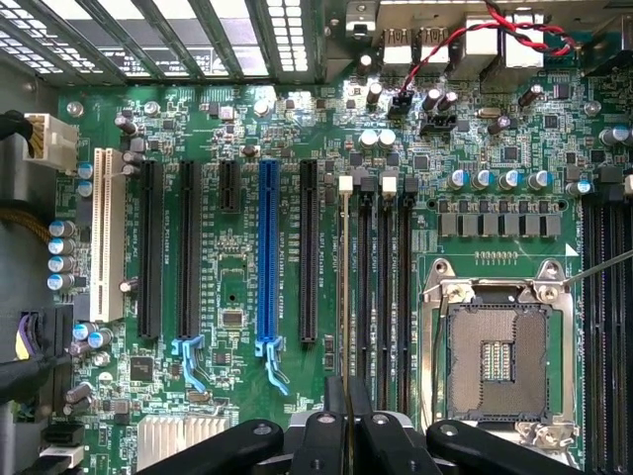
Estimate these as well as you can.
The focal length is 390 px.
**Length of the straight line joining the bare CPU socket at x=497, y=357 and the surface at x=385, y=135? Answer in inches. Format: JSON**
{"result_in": 5.0}

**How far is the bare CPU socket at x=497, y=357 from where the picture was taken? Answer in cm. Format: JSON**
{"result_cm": 19.7}

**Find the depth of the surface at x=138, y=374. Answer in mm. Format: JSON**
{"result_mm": 202}

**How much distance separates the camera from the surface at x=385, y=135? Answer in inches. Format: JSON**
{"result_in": 7.7}

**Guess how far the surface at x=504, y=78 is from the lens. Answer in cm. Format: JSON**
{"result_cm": 18.6}

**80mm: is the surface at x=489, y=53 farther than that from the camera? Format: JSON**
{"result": true}

